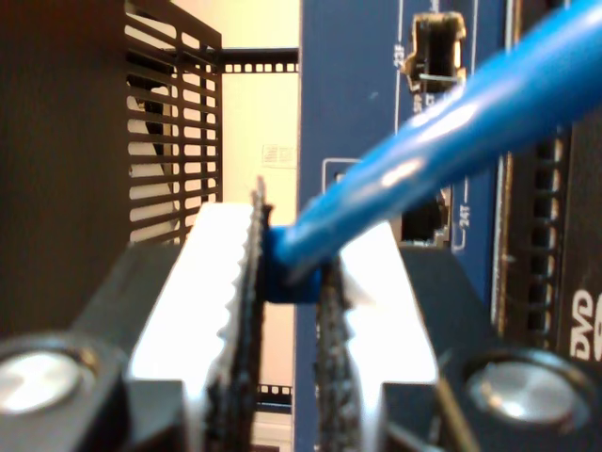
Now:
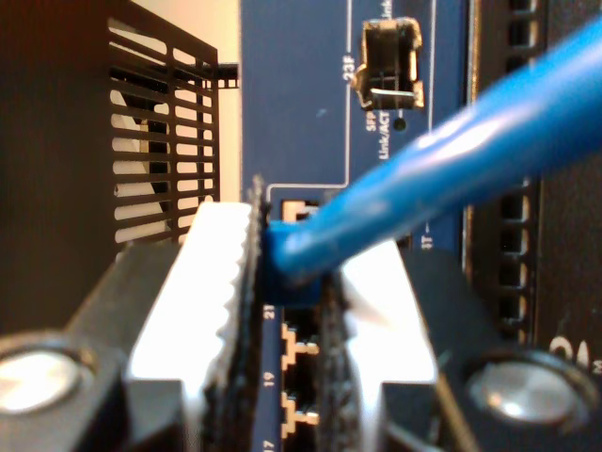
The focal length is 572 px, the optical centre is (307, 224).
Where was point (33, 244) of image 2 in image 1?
[56, 220]
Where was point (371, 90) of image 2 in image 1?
[419, 76]
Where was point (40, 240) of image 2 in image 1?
[63, 217]
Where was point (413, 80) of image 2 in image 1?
[457, 67]
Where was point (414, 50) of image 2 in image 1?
[458, 40]
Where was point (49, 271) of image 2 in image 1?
[70, 247]
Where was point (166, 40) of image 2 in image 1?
[176, 24]
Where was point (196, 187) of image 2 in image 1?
[200, 170]
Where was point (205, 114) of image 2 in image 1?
[209, 98]
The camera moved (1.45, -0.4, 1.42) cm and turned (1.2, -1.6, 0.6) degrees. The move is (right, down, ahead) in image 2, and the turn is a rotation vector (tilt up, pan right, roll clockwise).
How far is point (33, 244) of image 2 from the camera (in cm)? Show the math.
Match in image 1: (56, 220)
Lens distortion: small
With the camera's turn undone = (56, 220) rotated by (-1.2, 1.6, -0.6) degrees = (75, 234)
Parallax in x = 75 - 33 = 42 px
Pixels from centre = 75 - 307 = -232 px
Depth = (focal length * move right - pixels from centre * move ahead) / parallax = (572 * 1.45 - (-232) * 1.42) / 42 = (829.4 - (-329.44)) / 42 = 1158.84 / 42 = 27.6 cm
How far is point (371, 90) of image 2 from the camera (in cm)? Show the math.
Match in image 1: (419, 76)
Lens distortion: small
With the camera's turn undone = (419, 76) rotated by (-1.2, 1.6, -0.6) degrees = (434, 87)
Parallax in x = 434 - 371 = 63 px
Pixels from centre = 434 - 307 = 127 px
Depth = (focal length * move right - pixels from centre * move ahead) / parallax = (572 * 1.45 - 127 * 1.42) / 63 = (829.4 - 180.34) / 63 = 649.06 / 63 = 10.3 cm
